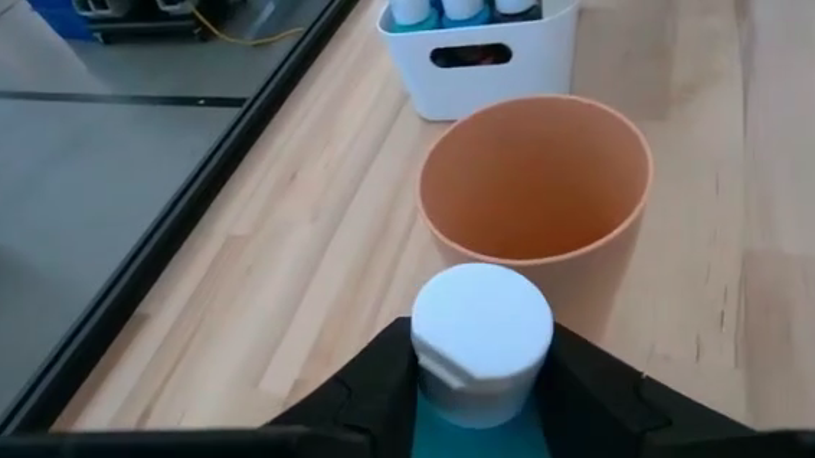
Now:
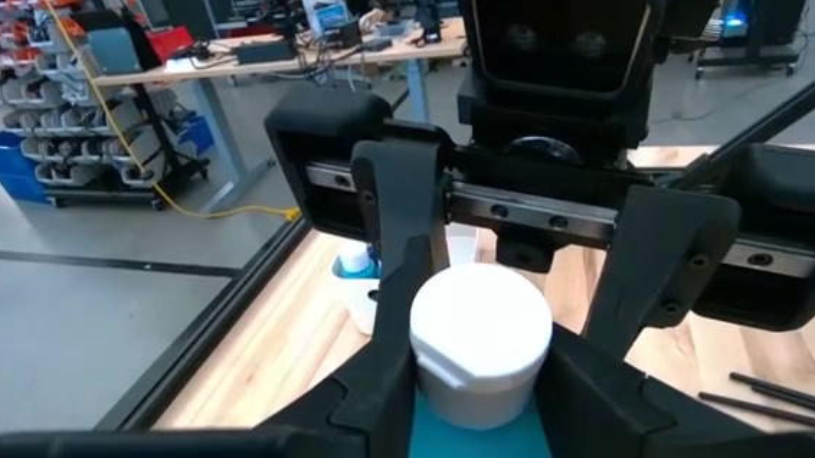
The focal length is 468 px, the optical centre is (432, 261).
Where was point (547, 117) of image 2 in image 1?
out of view
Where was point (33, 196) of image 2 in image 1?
[80, 33]
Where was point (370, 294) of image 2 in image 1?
[433, 59]
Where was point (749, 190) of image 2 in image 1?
moved
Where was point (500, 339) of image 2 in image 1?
moved
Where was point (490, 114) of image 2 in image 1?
out of view
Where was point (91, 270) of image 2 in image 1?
[149, 108]
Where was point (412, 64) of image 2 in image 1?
out of view
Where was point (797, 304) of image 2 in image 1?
moved
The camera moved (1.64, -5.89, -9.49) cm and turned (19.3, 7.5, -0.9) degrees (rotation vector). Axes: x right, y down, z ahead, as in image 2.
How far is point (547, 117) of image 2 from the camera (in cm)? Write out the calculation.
Same point in image 1: out of view, so can't triangulate
Depth: about 14.8 cm
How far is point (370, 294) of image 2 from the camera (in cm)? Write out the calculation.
Same point in image 1: (433, 59)
Lens distortion: small
Corrected for the turn = (433, 59) rotated by (-19.3, -7.5, 0.9) degrees = (375, 227)
Parallax in y = 227 - 294 = -67 px
Pixels from centre = 227 - 261 = -34 px
Depth = (focal length * move down - pixels from centre * move ahead) / parallax = (468 * (-5.89) - (-34) * (-9.49)) / (-67) = (-2756.52 - 322.66) / (-67) = -3079.18 / (-67) = 46.0 cm
